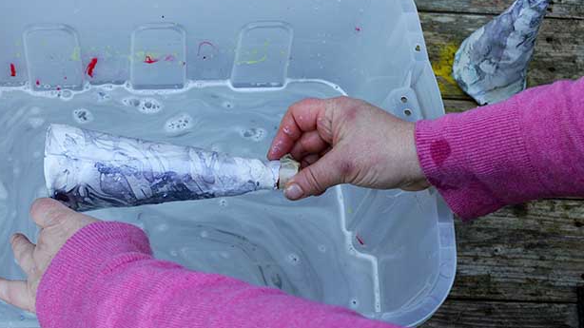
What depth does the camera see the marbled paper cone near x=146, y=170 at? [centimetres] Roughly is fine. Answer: roughly 98 cm
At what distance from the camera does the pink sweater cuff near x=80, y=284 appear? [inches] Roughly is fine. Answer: roughly 30 in
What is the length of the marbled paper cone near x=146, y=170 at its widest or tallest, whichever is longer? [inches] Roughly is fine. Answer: roughly 9 in
